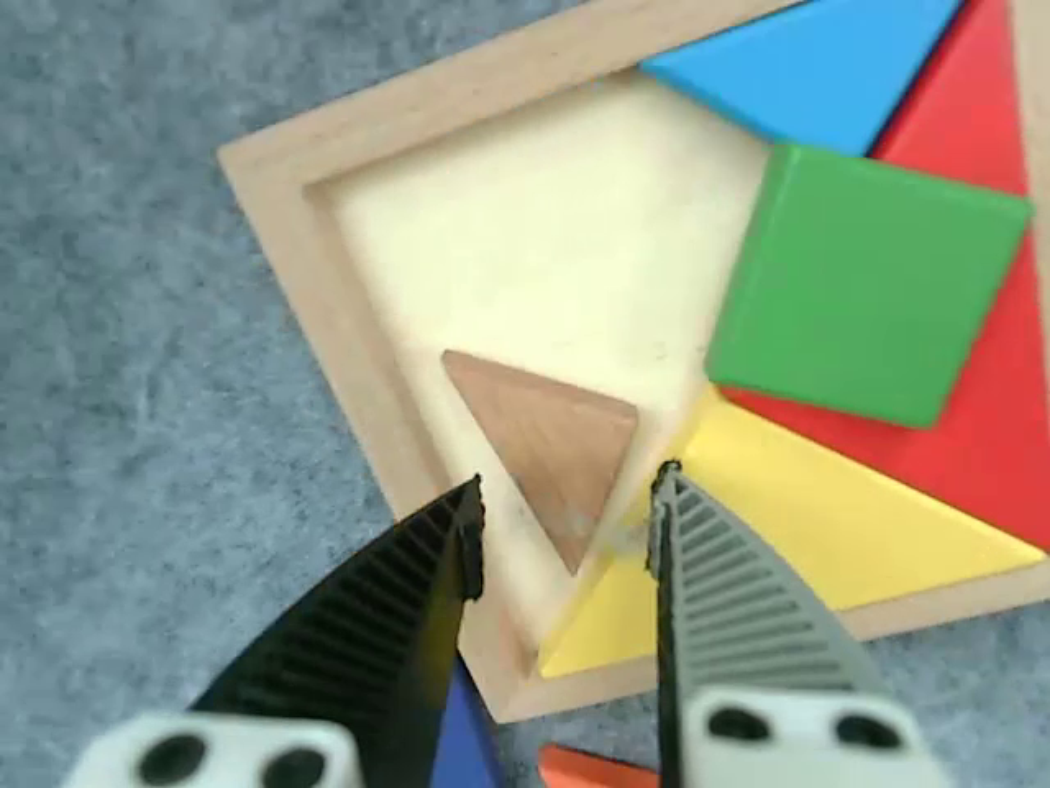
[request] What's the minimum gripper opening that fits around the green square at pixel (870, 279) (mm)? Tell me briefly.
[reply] I'd say 36 millimeters.
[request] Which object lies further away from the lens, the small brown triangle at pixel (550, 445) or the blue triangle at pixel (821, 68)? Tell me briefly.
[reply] The small brown triangle is the more distant one.
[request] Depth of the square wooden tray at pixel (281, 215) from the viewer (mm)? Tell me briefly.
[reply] Somewhere near 117 millimeters.
